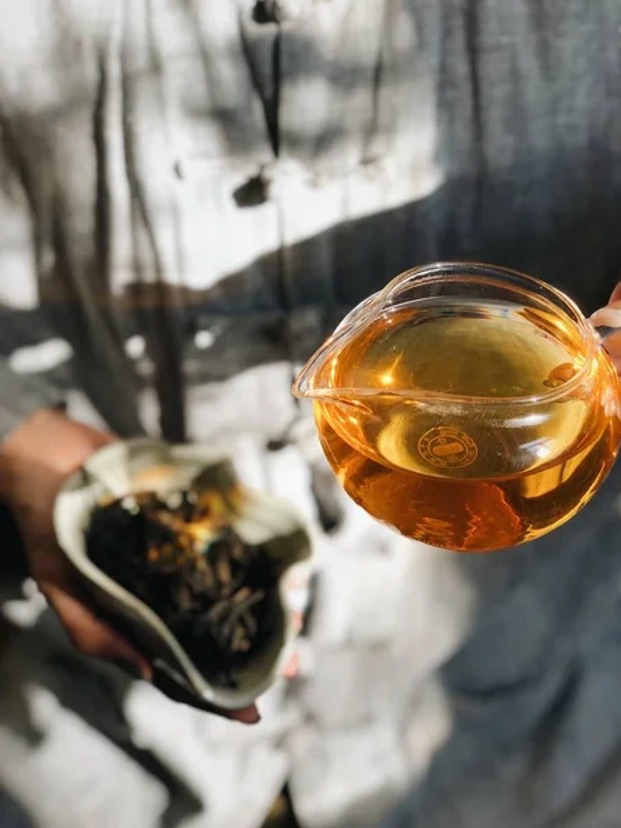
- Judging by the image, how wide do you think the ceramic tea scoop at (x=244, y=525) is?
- 3.0 inches.
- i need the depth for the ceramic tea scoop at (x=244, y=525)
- 20.7 inches.
